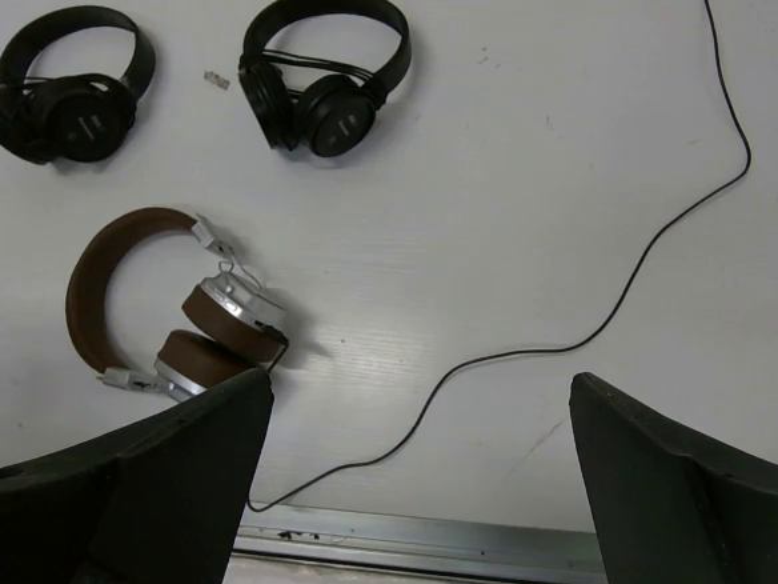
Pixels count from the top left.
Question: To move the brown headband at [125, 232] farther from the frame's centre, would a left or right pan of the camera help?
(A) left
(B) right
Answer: B

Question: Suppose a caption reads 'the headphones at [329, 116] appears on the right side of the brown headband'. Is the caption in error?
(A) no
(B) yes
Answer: A

